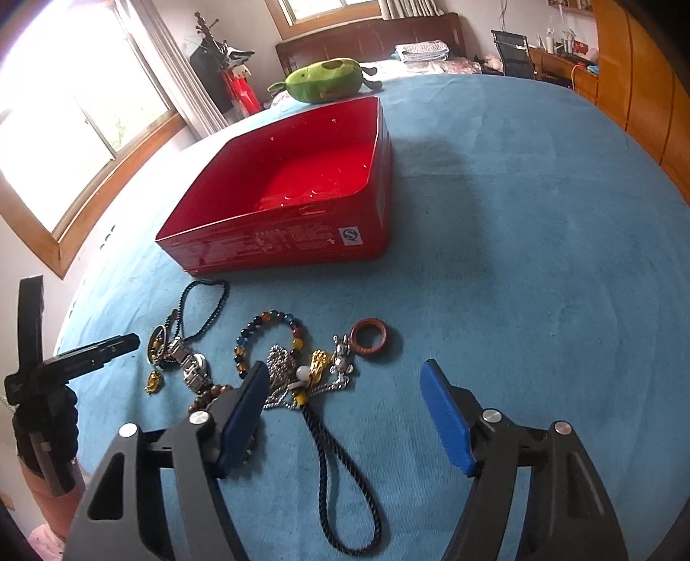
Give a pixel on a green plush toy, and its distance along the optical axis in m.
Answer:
(327,79), 0.470 m

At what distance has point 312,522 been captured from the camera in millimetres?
119

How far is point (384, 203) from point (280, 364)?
159 mm

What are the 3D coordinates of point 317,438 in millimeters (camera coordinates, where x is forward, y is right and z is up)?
(152, -18, -103)

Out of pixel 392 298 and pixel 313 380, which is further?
pixel 392 298

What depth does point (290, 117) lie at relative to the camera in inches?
13.00

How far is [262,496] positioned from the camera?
0.137 metres

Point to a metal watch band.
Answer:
(193,367)

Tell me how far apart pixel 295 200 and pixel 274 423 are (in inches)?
9.63

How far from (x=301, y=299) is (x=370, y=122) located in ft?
0.866

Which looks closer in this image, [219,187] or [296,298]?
[296,298]

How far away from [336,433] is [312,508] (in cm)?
5.8

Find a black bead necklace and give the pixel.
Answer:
[214,302]

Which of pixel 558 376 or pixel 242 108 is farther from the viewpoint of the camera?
pixel 242 108

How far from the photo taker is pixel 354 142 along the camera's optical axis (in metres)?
0.350

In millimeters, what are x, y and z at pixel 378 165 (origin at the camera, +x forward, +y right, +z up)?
(209, 28, 97)

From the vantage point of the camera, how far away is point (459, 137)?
0.299 meters

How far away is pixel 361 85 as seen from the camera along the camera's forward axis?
0.496 m

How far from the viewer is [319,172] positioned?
0.332m

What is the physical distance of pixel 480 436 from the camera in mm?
64

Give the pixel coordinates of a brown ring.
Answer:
(369, 337)

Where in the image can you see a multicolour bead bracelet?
(262, 322)

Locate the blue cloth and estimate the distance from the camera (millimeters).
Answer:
[539,258], 178 millimeters
